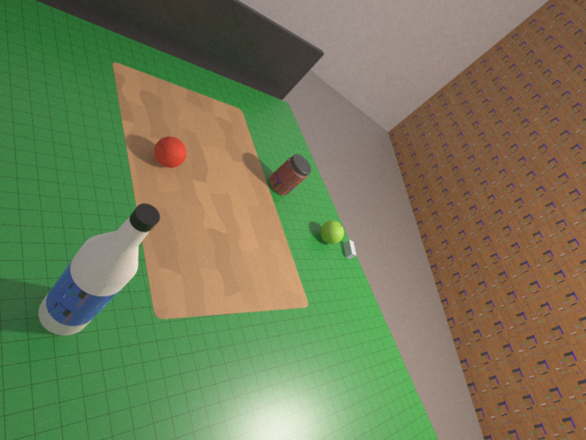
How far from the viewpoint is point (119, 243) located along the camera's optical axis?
1.593ft

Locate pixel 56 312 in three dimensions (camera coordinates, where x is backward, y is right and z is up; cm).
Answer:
(-57.2, -34.0, -13.4)

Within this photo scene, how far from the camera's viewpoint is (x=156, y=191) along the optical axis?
89.5cm

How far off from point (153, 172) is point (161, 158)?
40mm

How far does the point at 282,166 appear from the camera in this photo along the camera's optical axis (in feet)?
3.849

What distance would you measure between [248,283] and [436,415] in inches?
85.18

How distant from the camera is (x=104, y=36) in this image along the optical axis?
106.0cm

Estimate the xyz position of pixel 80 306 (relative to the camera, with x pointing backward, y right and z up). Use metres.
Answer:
(-0.550, -0.294, -0.120)

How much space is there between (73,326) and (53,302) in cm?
5.4

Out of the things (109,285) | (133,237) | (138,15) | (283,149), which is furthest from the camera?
(283,149)

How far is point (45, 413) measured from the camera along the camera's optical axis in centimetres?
55.1

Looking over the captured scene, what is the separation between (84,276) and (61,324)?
140 millimetres

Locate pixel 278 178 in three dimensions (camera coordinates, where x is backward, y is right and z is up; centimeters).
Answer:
(-117.5, -4.2, 12.3)

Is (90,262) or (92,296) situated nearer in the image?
(90,262)

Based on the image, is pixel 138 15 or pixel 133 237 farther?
pixel 138 15

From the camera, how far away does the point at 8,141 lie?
28.53 inches

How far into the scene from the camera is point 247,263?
96.6cm

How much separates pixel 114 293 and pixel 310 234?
2.385 ft

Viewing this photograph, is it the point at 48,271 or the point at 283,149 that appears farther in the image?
the point at 283,149

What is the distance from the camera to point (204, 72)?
129.6 centimetres

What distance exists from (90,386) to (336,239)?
76.9cm

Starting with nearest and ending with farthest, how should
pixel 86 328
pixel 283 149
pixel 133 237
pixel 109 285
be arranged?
pixel 133 237
pixel 109 285
pixel 86 328
pixel 283 149

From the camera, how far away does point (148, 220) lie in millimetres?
462
